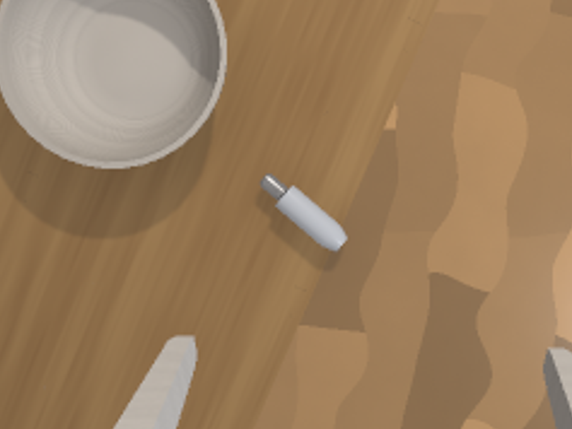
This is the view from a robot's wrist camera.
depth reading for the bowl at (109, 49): 31.8 cm.
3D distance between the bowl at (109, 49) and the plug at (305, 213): 13.2 cm.
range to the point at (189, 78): 31.2 cm.
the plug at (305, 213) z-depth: 30.2 cm.
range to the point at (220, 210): 32.3 cm.
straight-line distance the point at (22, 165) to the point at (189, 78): 10.1 cm.
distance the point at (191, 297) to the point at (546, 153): 20.3 cm.
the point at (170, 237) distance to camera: 32.9 cm.
